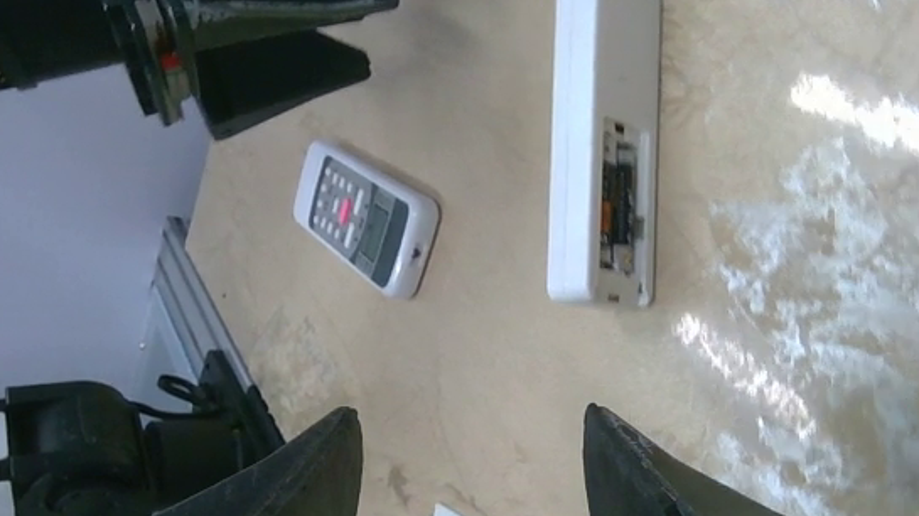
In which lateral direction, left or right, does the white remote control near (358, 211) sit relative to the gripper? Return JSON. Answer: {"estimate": "left"}
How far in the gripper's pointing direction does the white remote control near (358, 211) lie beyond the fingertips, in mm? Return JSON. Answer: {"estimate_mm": 199}
